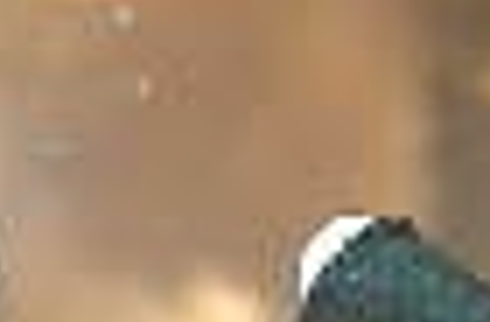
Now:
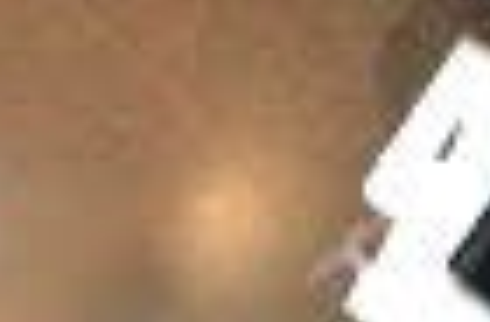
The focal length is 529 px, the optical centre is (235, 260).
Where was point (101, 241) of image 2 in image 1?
out of view
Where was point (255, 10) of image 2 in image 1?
out of view
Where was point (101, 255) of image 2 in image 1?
out of view
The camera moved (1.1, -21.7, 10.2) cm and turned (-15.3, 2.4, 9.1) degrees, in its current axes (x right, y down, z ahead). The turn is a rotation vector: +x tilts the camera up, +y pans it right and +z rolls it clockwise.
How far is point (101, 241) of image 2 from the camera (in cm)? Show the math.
Same point in image 1: out of view, so can't triangulate
Depth ≈ 9.5 cm
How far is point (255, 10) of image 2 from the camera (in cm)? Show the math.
Same point in image 1: out of view, so can't triangulate
Depth ≈ 6.1 cm
